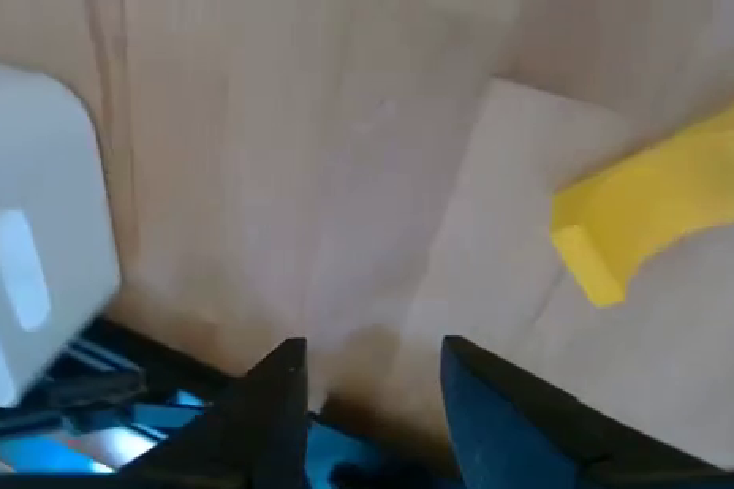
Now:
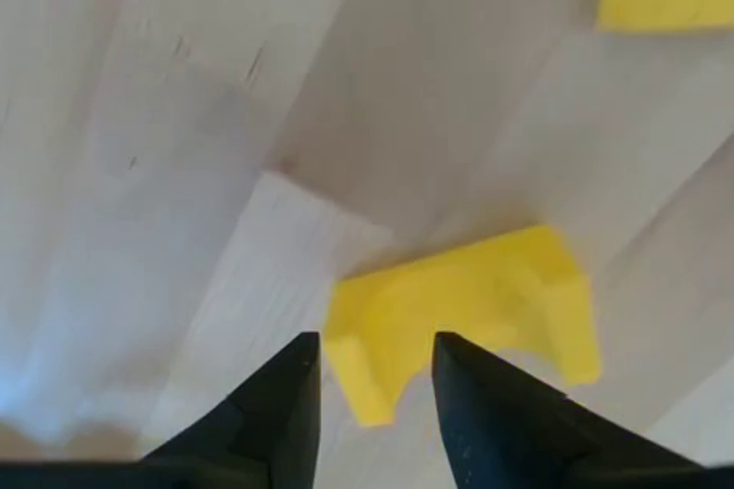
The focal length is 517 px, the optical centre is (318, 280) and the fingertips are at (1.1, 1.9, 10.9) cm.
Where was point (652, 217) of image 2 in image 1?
out of view
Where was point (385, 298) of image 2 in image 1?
[607, 189]
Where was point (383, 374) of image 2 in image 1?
[611, 260]
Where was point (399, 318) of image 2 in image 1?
[624, 205]
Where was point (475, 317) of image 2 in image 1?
[701, 192]
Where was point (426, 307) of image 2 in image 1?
[652, 191]
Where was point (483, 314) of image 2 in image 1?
[710, 187]
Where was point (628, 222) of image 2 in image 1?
out of view
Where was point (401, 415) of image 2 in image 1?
[631, 294]
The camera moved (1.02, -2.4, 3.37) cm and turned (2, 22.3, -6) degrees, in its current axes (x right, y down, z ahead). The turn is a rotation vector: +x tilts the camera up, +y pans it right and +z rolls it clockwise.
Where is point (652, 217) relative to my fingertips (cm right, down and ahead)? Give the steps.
Match in image 1: out of view, so can't triangulate
Depth ~ 13.2 cm
Right of the camera = (x - centre x) * depth / focal length = (652 - 318) * 13.2 / 517 = 8.5 cm
Down from the camera = (y - centre y) * depth / focal length = (217 - 280) * 13.2 / 517 = -1.6 cm
From the fingertips = (right, down, depth) - fingertips = (8.5, -1.6, 13.2) - (1.1, 1.9, 10.9) = (7.4, -3.5, 2.3) cm
Is that point where the fingertips would close? no
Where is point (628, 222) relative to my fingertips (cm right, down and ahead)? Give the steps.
Match in image 1: out of view, so can't triangulate
Depth ~ 13.3 cm
Right of the camera = (x - centre x) * depth / focal length = (628 - 318) * 13.3 / 517 = 8.0 cm
Down from the camera = (y - centre y) * depth / focal length = (222 - 280) * 13.3 / 517 = -1.5 cm
From the fingertips = (right, down, depth) - fingertips = (8.0, -1.5, 13.3) - (1.1, 1.9, 10.9) = (6.9, -3.4, 2.4) cm
Is that point where the fingertips would close? no
